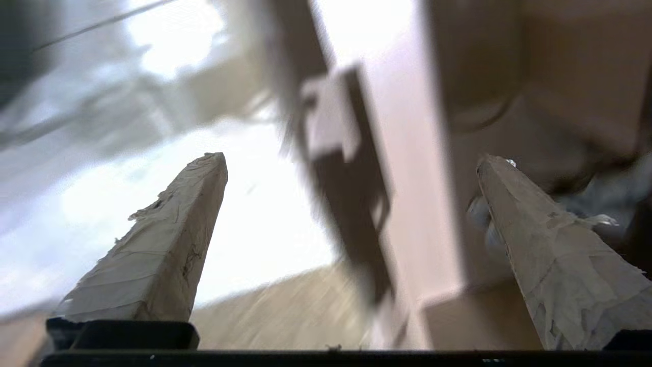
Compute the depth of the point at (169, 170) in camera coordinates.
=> 503 mm.
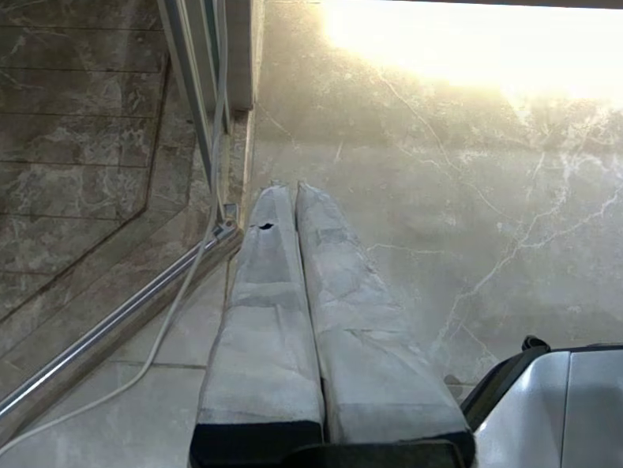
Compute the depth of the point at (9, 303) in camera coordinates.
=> 517 mm.
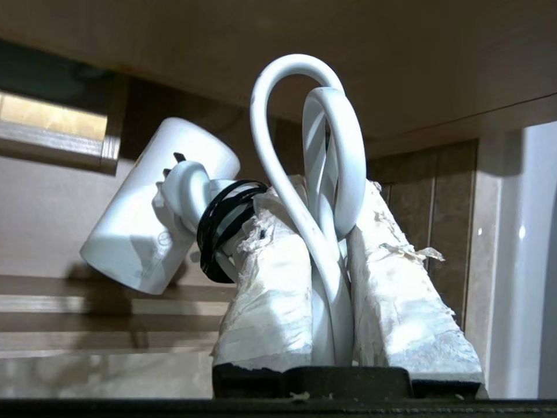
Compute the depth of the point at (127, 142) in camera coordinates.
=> 509 mm.
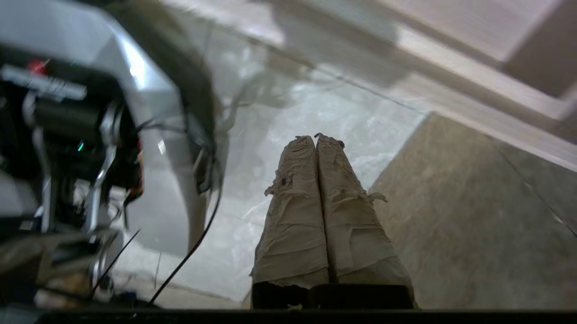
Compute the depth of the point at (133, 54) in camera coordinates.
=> 428 mm.
